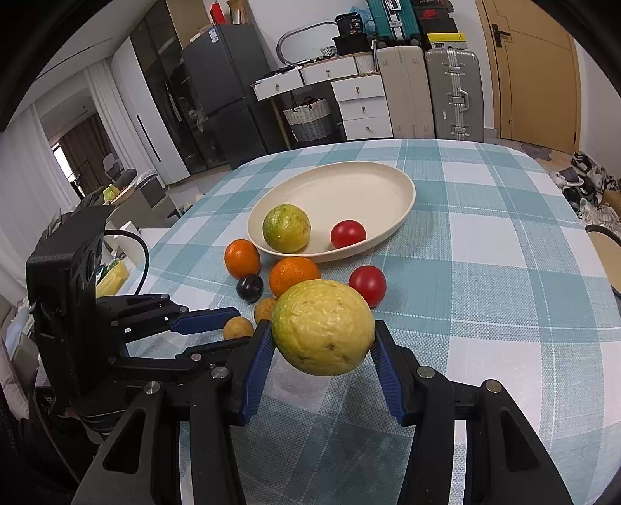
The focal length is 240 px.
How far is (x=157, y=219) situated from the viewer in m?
1.069

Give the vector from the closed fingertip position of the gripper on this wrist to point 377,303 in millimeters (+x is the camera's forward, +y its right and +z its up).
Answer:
(39, 39, 12)

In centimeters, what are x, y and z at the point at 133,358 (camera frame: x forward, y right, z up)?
(10.8, -12.1, -5.7)

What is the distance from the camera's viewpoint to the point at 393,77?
1.089 metres

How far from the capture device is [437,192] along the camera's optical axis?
264mm

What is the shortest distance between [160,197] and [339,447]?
6.205 feet

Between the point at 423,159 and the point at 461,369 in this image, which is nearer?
the point at 461,369

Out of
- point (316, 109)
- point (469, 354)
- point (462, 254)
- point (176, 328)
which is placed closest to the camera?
point (469, 354)

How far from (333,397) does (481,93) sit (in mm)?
1684

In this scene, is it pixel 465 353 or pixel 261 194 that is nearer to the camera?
pixel 465 353

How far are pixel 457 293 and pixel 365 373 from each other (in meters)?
0.095

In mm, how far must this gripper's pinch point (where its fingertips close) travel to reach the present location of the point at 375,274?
63

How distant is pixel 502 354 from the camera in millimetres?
120

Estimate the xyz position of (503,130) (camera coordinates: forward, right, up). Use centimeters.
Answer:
(131.7, 153.6, 117.3)

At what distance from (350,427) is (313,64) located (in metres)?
1.844

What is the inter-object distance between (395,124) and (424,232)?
60.21 inches

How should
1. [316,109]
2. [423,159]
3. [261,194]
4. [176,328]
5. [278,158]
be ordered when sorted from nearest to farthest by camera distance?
[176,328], [423,159], [261,194], [278,158], [316,109]

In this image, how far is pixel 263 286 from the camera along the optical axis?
219 millimetres

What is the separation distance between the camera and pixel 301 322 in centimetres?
9.5

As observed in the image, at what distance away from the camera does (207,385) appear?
68mm

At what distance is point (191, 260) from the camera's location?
1.009 feet

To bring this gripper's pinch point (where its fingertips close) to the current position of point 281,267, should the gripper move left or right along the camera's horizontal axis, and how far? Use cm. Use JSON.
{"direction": "left", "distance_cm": 3.2}

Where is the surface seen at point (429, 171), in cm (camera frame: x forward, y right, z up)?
(30.4, 15.7, 14.3)

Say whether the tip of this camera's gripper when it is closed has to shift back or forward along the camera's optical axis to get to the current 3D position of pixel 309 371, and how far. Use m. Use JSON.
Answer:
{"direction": "back", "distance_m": 0.031}

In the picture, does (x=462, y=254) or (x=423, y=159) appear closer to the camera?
(x=462, y=254)

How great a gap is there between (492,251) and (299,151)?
47.6cm

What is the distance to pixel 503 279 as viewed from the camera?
15.8 cm
